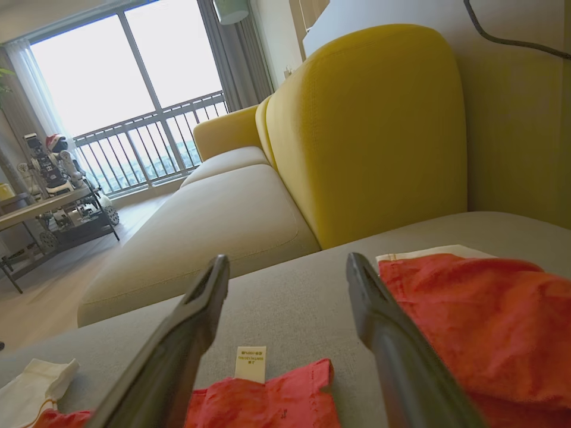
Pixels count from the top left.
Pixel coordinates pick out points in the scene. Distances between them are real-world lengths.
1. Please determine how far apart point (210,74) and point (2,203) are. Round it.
253cm
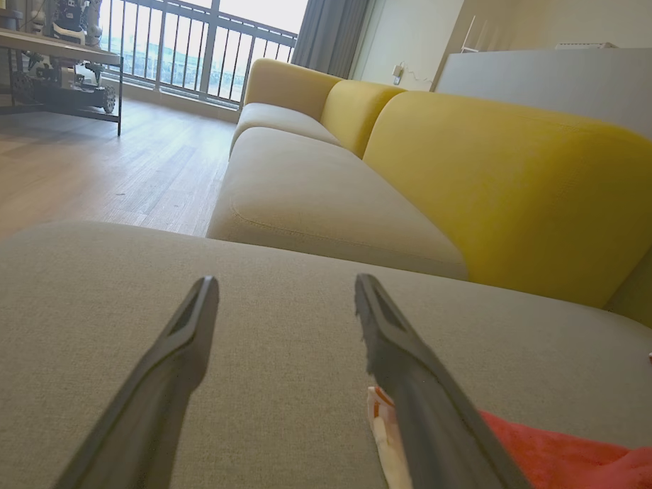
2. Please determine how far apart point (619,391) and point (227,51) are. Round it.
404cm
